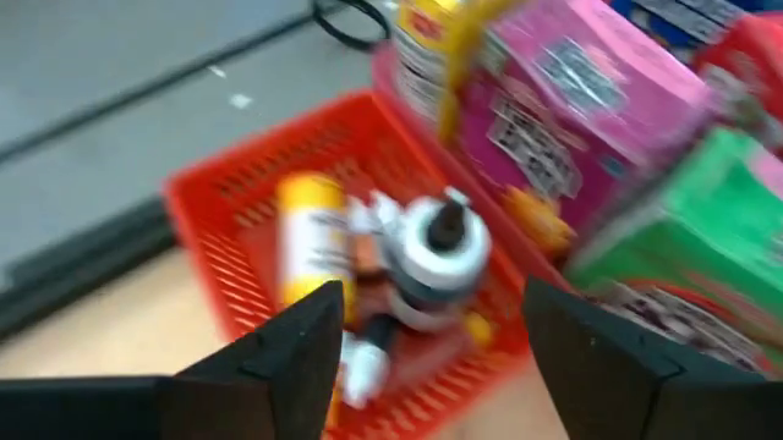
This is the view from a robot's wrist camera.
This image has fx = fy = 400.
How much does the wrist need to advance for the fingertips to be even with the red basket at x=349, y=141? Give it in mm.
124 millimetres
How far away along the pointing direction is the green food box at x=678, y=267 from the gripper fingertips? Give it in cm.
0.7 centimetres
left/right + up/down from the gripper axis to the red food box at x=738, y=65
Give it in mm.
right by 111 millimetres; up by 61 millimetres
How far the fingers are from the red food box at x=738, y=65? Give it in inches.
5.4 inches
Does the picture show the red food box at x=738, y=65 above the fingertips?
yep
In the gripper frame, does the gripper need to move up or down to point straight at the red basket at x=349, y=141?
up
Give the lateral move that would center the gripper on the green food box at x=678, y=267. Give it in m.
right by 0.073 metres
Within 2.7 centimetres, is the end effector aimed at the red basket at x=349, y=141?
nope
